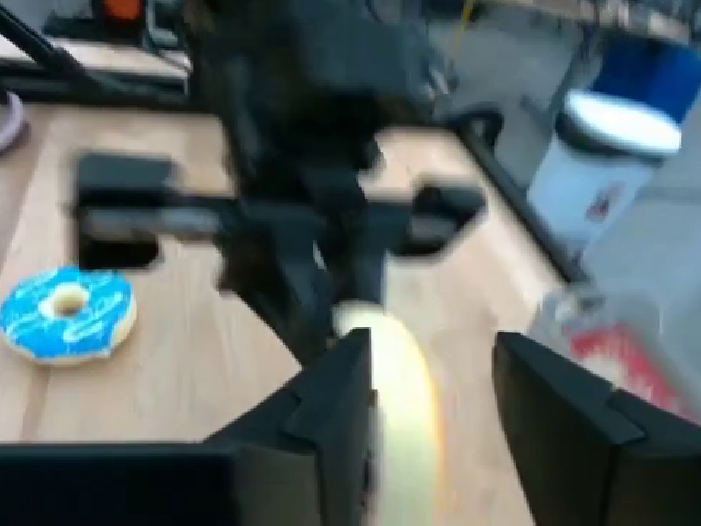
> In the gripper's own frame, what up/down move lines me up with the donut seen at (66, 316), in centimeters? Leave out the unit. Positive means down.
9.2
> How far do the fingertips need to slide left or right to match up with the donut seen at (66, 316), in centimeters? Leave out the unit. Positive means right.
-23.3
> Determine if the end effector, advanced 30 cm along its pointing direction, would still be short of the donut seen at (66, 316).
no
